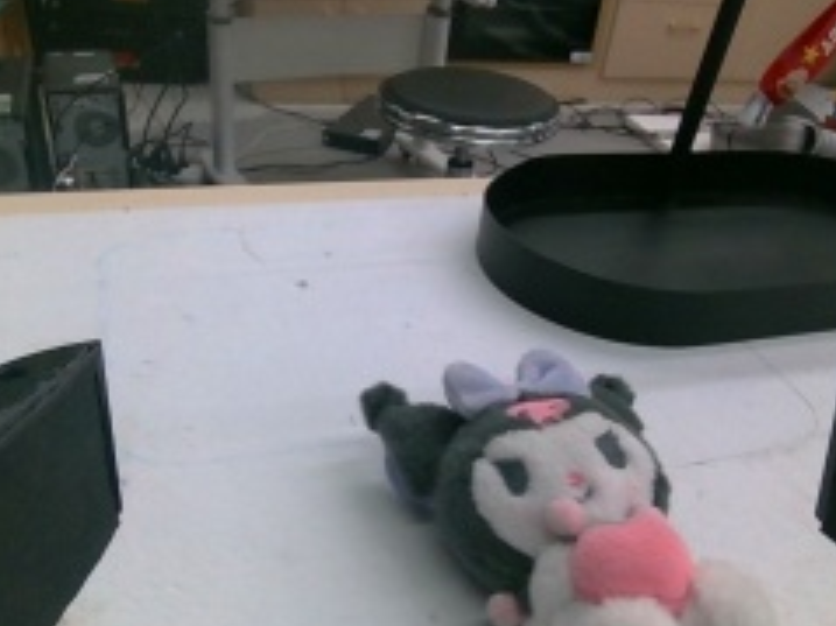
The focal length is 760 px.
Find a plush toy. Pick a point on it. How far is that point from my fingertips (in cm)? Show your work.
Where the fingertips would meet: pixel (457, 384), depth ≈ 11.4 cm
Plush toy: pixel (522, 466), depth ≈ 20.2 cm
Ahead = object depth - fingertip depth = 20.2 - 11.4 = 8.8 cm
Right of the fingertips ≈ 2.5 cm
Down from the fingertips ≈ 2.8 cm
Straight-line distance = √(ahead² + right² + down²) = √(8.8² + 2.5² + 2.8²) = 9.6 cm
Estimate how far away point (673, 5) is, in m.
2.726
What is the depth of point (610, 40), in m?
2.742
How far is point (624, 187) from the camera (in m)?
0.468
